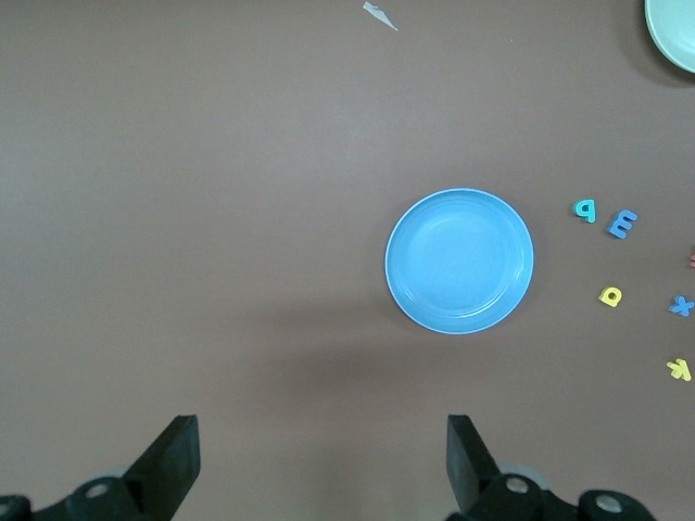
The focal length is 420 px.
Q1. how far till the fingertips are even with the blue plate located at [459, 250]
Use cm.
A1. 41.6

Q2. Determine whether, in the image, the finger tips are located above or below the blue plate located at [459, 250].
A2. below

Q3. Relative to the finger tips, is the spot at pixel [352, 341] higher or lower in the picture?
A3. higher

